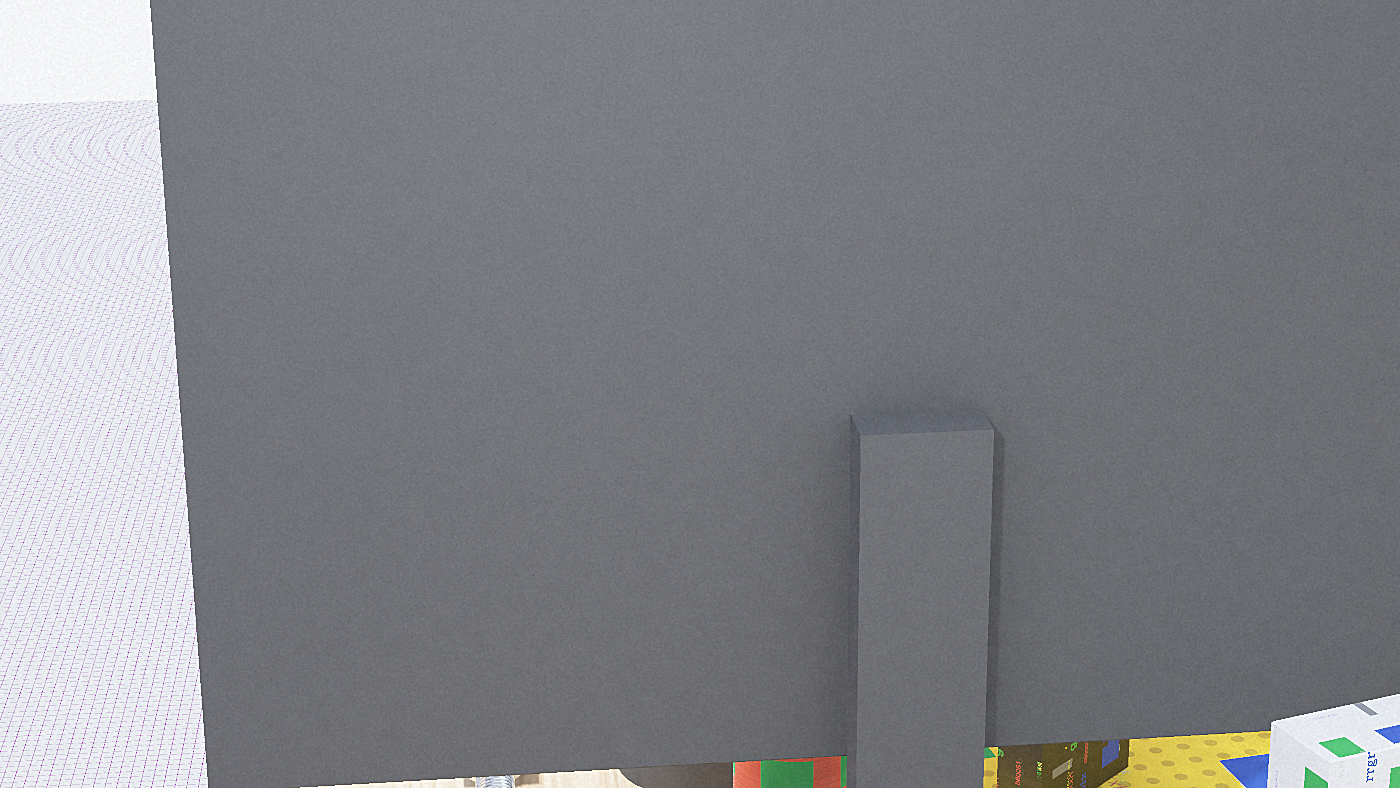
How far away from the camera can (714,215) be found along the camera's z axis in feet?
3.652

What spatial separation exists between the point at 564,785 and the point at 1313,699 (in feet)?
1.354

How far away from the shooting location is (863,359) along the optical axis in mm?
1141

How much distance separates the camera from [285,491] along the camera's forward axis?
113.1cm

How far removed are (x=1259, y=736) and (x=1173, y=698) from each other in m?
0.298

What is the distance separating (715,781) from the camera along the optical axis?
56.03 inches

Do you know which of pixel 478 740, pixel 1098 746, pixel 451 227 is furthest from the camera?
pixel 1098 746

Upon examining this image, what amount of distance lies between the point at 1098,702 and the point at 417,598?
30.0 cm

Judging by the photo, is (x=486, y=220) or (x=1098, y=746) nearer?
(x=486, y=220)

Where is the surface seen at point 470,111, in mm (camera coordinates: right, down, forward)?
(-90, -111, 1088)

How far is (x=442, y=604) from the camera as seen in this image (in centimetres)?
115.5

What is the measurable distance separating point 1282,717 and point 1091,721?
8.6 centimetres

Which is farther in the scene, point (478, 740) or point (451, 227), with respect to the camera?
point (478, 740)

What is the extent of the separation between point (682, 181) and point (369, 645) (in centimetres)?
23.7

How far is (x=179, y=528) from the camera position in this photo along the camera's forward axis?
361.0 cm

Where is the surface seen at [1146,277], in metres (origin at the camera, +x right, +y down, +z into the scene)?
(0.184, -0.048, 1.143)

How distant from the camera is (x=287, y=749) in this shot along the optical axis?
3.836 feet

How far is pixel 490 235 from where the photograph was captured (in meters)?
1.105

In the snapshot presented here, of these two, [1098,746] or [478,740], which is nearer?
[478,740]

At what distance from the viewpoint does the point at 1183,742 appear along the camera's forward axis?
1.481 m

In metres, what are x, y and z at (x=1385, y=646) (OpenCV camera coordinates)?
(0.300, 0.111, 1.212)

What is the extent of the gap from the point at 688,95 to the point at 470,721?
284mm

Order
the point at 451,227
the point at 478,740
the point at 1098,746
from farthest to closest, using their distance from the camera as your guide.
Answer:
the point at 1098,746
the point at 478,740
the point at 451,227
